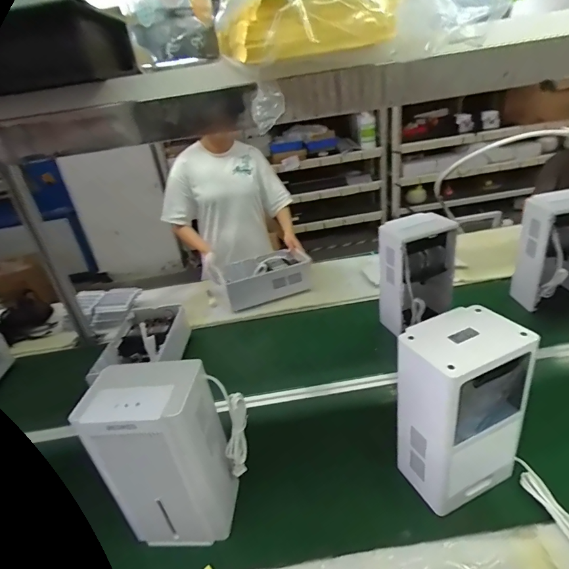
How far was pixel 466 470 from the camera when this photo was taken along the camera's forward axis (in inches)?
28.09

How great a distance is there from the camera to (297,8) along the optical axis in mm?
259

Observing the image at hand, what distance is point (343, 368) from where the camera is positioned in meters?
1.268

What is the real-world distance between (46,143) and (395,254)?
949 millimetres

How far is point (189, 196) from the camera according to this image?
1.675 m

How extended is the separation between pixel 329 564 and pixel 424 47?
77.7 centimetres

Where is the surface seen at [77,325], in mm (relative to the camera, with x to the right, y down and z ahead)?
(-857, 170, 1579)

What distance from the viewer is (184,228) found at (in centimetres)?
174.9

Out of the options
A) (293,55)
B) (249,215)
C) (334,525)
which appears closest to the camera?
(293,55)

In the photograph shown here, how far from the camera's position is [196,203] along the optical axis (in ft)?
5.542

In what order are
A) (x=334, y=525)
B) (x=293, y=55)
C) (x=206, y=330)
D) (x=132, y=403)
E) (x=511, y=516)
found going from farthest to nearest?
(x=206, y=330)
(x=334, y=525)
(x=511, y=516)
(x=132, y=403)
(x=293, y=55)

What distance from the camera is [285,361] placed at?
1.519 m

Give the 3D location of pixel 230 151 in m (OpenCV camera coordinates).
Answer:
(-0.245, -0.609, 1.743)

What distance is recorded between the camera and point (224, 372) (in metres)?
1.485

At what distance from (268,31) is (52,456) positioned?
3.905 feet

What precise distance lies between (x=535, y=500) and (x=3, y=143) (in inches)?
40.33

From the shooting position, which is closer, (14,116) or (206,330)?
(14,116)

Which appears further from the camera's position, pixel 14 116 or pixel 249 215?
pixel 249 215

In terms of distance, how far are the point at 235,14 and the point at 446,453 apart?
72.2 centimetres

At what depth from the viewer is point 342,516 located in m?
0.935

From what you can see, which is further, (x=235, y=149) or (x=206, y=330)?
(x=235, y=149)

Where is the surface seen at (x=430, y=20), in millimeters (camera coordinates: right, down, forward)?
(109, -198, 285)

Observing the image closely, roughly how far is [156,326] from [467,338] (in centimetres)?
101.6
